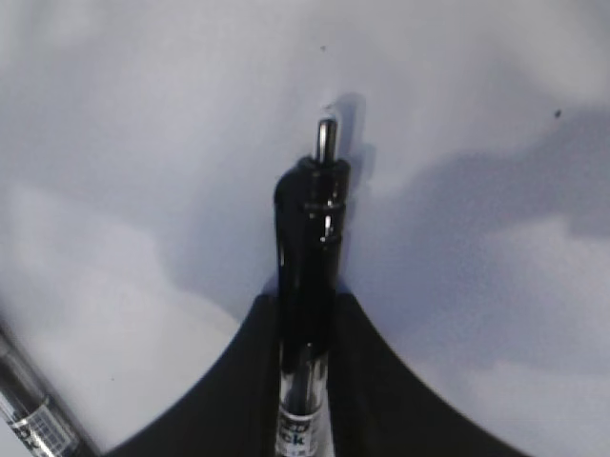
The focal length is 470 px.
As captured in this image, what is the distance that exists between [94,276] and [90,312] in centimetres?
1.2

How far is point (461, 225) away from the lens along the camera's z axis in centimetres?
10.8

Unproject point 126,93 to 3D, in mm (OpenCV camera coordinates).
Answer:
(-40, -26, 103)

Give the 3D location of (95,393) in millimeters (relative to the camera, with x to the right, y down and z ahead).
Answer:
(-62, 54, 139)

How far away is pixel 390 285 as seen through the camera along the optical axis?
0.116 m

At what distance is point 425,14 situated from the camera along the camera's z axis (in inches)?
3.61

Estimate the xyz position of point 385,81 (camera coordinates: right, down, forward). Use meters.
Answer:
(0.016, -0.027, 0.097)

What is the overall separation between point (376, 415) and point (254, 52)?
72 millimetres

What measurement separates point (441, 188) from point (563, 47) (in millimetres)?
36

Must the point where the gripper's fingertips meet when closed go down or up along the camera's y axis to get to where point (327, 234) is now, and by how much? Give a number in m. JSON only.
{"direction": "up", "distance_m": 0.020}

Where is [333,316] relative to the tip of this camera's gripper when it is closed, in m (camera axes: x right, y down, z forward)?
(0.007, -0.002, -0.018)

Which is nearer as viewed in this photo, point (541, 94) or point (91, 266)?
point (541, 94)

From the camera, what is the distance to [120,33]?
0.098m

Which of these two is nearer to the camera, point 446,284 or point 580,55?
point 580,55

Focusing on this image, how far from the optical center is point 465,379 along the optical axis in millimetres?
125

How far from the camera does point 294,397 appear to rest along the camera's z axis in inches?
4.68

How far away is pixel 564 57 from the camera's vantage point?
0.303 ft

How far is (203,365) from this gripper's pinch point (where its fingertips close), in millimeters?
34

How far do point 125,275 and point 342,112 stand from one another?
0.229 feet

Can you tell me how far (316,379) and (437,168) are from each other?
0.060 metres

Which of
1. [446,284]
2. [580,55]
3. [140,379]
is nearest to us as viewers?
[580,55]

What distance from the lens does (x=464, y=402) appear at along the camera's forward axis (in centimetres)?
12.7

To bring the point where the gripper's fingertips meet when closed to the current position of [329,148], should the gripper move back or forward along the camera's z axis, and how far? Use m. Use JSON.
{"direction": "back", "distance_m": 0.023}

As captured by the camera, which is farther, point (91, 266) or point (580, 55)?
point (91, 266)

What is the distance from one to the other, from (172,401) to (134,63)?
9.5 centimetres

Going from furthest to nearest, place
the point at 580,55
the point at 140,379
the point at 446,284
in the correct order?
the point at 140,379 → the point at 446,284 → the point at 580,55

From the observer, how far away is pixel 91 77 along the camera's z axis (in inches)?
4.03
